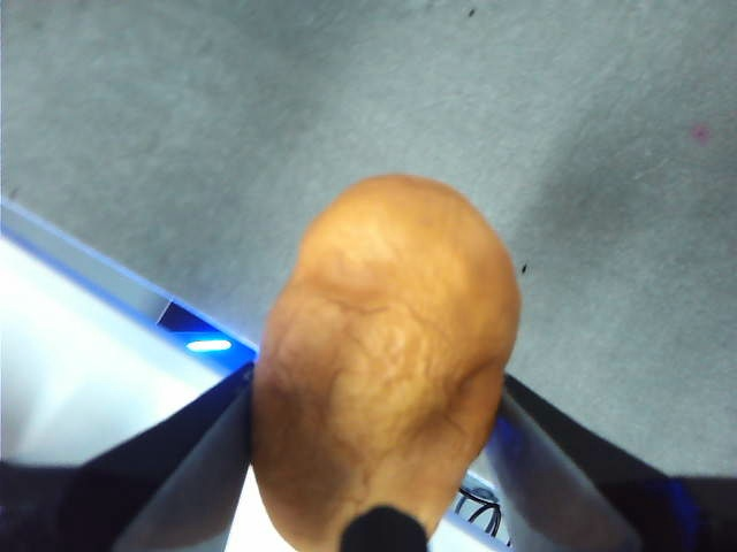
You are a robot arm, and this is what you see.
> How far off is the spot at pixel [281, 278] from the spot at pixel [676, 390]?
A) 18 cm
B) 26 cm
B) 26 cm
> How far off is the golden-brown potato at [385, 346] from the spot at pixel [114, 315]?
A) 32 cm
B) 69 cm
A) 32 cm
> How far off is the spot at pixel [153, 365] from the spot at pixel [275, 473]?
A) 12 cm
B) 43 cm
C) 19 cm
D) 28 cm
D) 28 cm
